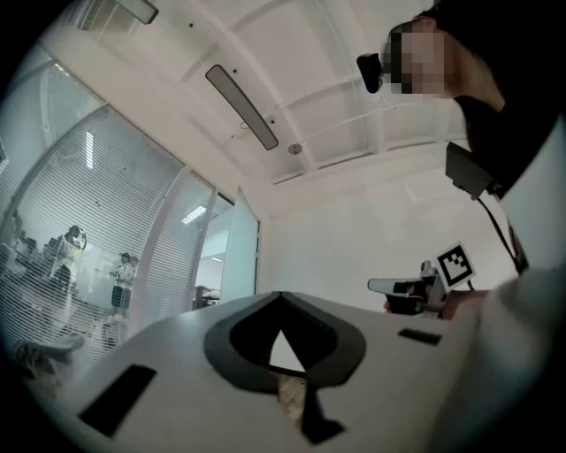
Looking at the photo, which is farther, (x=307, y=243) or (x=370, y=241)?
(x=307, y=243)

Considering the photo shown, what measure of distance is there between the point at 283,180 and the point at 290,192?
0.494 meters

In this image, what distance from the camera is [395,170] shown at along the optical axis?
1794mm

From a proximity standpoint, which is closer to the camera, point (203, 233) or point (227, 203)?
point (203, 233)

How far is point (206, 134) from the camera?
1546 mm

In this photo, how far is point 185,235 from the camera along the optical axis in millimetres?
1092

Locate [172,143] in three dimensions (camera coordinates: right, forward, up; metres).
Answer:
(-1.209, 1.072, 0.911)

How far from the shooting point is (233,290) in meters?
1.141

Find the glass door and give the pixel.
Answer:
(240, 257)

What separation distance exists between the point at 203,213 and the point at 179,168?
56.1 centimetres

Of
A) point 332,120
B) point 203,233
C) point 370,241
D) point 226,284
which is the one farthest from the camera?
point 332,120

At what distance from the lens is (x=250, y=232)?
184.5 centimetres

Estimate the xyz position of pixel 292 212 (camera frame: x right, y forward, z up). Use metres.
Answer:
(0.167, 2.416, 0.254)

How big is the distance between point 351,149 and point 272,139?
6.032 ft

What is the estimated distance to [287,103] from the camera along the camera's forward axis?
5.301 ft

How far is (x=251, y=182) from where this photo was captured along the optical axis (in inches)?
92.15

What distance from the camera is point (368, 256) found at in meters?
1.490

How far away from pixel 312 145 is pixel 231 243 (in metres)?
2.360
